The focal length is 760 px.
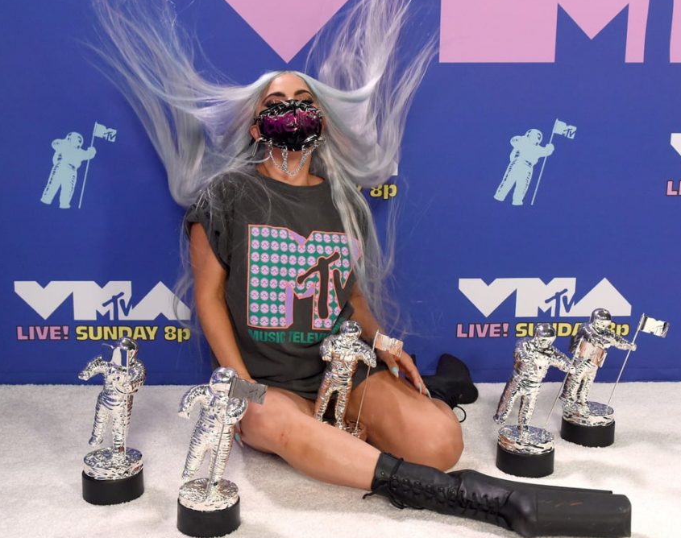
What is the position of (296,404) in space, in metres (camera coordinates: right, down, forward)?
(-0.09, 0.28, 1.60)

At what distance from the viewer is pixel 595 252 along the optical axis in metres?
2.02

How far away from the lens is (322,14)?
1.84 m

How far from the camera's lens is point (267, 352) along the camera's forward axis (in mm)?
1709

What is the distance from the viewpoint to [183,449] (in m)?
1.66

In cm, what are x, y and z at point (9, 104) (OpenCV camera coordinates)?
(-81, -40, 185)

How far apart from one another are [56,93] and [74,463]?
2.90 feet

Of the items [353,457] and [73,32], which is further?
[73,32]

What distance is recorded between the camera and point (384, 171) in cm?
189

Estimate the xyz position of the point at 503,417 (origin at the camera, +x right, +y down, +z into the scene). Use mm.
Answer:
(367, 335, 1710)

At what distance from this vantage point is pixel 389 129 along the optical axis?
1882mm

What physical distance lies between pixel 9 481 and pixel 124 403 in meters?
0.30

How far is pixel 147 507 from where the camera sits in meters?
1.41

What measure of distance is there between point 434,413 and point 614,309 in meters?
0.73

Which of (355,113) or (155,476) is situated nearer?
(155,476)

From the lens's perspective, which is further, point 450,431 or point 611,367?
point 611,367

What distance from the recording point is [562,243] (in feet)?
6.60

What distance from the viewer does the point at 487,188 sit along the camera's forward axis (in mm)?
1973

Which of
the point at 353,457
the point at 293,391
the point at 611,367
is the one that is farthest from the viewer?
the point at 611,367

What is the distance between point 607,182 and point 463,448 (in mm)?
823

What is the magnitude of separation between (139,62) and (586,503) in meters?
1.36

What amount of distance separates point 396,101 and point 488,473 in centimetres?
91

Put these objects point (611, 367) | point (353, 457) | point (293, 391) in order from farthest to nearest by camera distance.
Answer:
point (611, 367) → point (293, 391) → point (353, 457)
